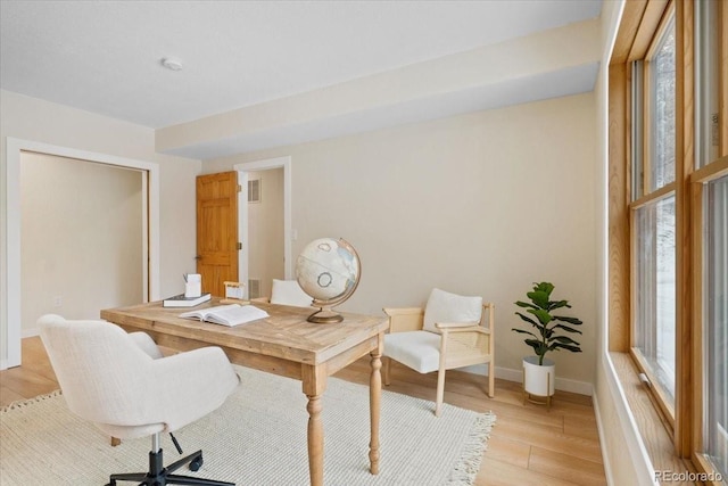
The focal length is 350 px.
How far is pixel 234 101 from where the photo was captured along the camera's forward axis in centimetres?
339

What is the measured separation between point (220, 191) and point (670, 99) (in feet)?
14.3

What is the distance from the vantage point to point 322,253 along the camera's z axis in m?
1.54

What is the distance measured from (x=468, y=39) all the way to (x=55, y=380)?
162 inches

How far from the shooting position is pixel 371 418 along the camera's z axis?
166cm

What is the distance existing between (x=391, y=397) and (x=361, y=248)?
1507 millimetres

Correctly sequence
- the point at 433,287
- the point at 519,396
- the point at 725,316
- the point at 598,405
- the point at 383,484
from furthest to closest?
the point at 433,287
the point at 519,396
the point at 598,405
the point at 383,484
the point at 725,316

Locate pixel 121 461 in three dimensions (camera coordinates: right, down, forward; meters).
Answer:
(-1.24, 1.11, 1.79)

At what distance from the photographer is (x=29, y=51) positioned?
8.04ft

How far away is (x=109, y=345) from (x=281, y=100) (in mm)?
2695

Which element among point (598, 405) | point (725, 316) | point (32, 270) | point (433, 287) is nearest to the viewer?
point (725, 316)

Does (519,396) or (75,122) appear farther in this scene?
(75,122)

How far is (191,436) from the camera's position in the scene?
6.64ft

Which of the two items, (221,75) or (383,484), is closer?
(383,484)

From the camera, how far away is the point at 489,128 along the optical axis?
2912 mm

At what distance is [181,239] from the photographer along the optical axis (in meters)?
4.56

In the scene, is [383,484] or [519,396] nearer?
[383,484]

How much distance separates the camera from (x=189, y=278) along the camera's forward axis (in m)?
2.06

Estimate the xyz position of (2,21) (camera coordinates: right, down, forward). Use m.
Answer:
(-2.16, -1.33, 2.10)

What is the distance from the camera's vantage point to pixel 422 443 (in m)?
1.95

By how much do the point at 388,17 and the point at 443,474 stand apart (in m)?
2.52

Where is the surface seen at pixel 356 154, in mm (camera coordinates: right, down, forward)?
(-75, -904, 3570)

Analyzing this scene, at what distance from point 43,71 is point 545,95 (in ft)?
12.6
